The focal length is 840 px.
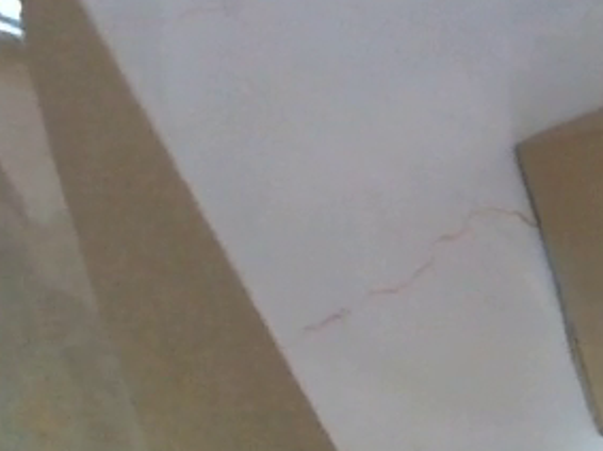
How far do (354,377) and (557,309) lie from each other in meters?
0.10

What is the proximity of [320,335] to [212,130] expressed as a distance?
3.16 inches

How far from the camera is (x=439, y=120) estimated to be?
331mm

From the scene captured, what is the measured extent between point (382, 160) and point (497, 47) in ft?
0.26

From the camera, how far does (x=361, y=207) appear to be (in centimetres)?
31.1

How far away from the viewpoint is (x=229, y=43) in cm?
29.5

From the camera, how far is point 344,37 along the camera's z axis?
0.32 m

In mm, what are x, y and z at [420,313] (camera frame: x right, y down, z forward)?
(46, 34, 317)

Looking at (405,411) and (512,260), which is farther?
(512,260)

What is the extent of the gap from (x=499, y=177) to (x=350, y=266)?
8.1cm

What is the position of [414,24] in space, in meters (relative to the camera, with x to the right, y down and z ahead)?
(0.045, -0.080, 0.330)

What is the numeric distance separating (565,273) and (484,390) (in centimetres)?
5.9

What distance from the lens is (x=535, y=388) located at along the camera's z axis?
337 mm

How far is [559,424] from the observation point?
0.34m

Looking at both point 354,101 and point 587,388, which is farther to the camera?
point 587,388

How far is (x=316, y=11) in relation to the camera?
312 mm

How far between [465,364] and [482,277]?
1.41 inches

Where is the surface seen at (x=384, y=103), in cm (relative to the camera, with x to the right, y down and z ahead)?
(3.2, -4.7, 32.0)

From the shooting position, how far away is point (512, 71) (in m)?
0.35

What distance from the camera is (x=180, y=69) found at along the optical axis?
0.941 feet
